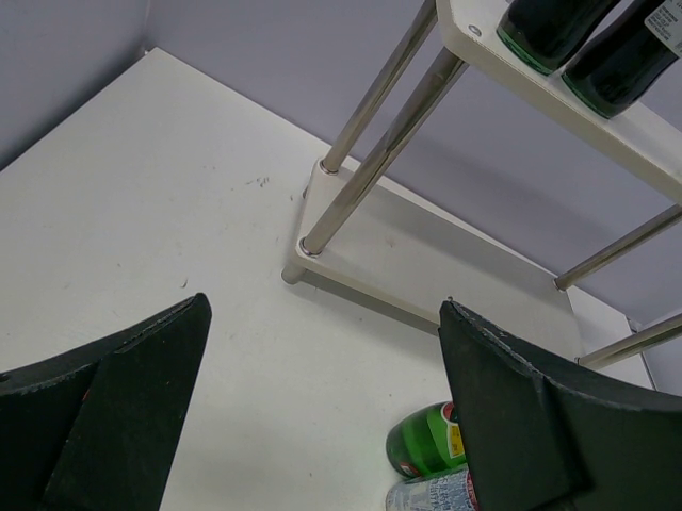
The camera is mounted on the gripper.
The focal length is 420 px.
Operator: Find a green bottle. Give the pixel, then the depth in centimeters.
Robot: column 426, row 439, 42.2 centimeters
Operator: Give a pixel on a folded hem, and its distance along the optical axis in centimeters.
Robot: There isn't a folded hem in this view.
